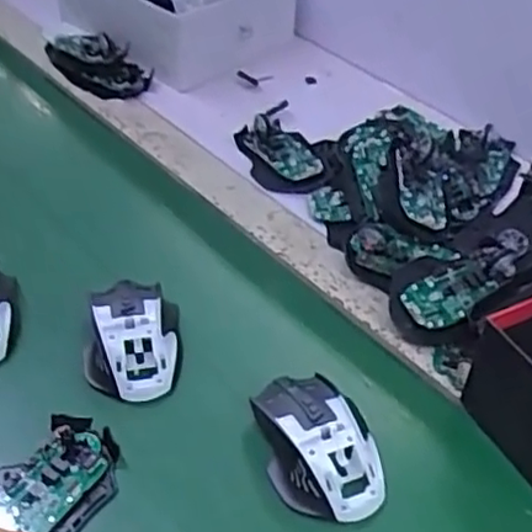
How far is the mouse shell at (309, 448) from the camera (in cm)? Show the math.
Edge pixels: (305, 377), (344, 523)
Physical size ~ 10.3 cm
Apparent size = sqrt((344 - 305)**2 + (523 - 377)**2) = 151 px
Focal length ~ 770 px
Distance = focal length * physical size / apparent size = 770 * 10.3 / 151 = 52.5 cm
